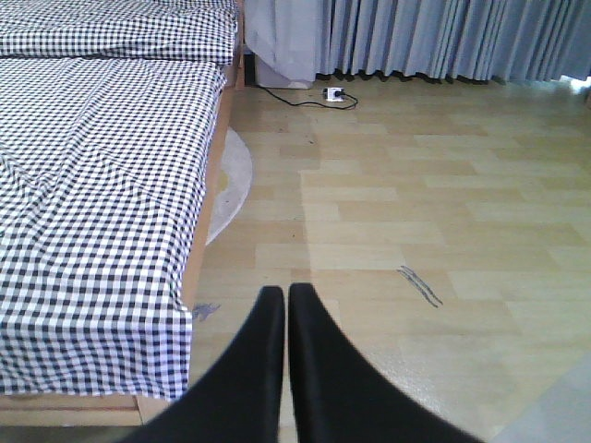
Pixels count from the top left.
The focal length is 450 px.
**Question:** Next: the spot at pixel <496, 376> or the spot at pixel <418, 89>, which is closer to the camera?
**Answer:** The spot at pixel <496, 376>.

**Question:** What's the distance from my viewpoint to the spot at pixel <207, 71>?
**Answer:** Around 1.41 metres.

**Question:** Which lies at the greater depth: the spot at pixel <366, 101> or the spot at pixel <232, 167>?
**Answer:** The spot at pixel <366, 101>.

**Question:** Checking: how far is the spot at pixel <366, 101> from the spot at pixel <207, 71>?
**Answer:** Around 1.27 metres.

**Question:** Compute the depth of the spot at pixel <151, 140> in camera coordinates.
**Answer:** Around 1.01 metres.

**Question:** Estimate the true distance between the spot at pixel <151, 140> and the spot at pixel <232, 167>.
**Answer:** Around 0.82 metres.

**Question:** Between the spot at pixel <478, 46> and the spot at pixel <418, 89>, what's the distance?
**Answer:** Around 0.43 metres.

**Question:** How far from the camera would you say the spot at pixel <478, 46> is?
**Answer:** Around 2.78 metres.

